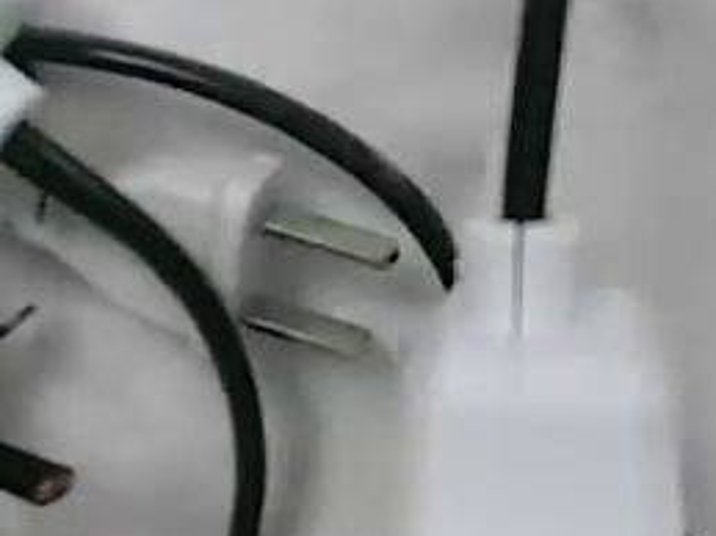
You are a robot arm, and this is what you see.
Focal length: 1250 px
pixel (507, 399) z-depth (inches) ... 4
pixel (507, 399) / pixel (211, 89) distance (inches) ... 2
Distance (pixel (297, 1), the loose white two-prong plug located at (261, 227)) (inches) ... 1
